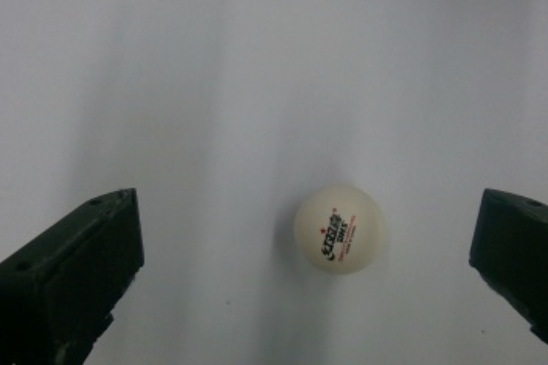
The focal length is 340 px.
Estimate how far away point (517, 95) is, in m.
0.179
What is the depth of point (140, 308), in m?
0.185
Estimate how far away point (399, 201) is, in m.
0.179
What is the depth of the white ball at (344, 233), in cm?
14.5
